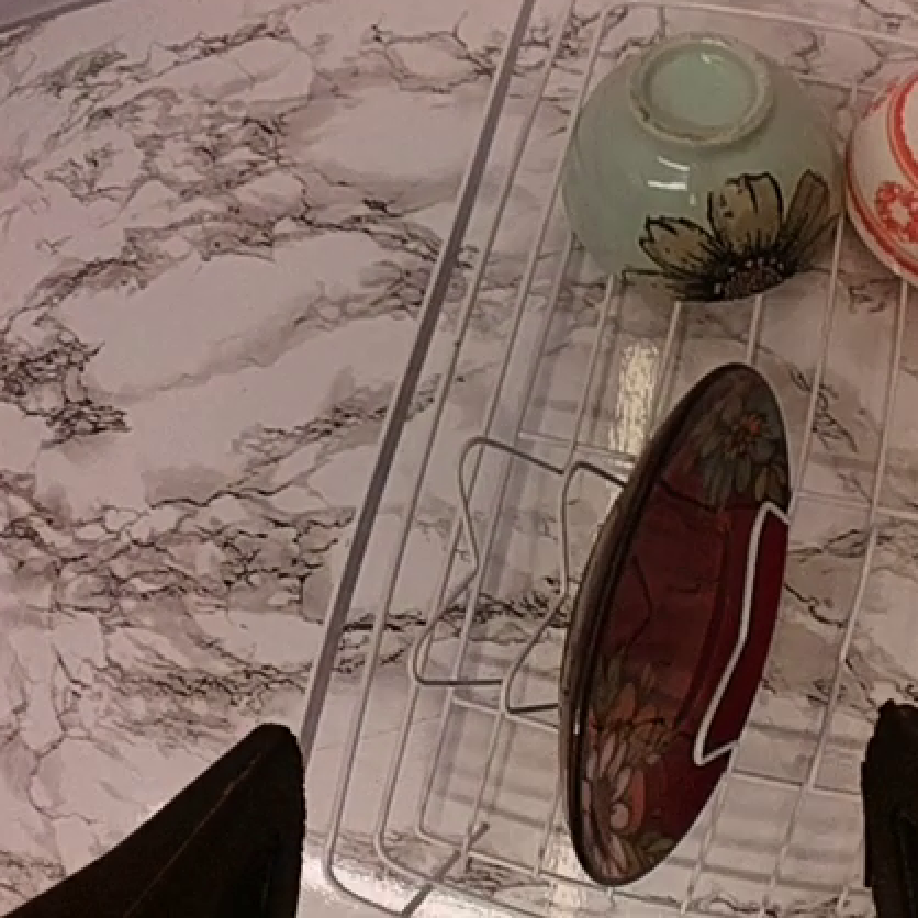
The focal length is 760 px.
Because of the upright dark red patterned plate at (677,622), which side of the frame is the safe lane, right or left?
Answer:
Left.
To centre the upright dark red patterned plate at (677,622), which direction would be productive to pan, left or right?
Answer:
Right.
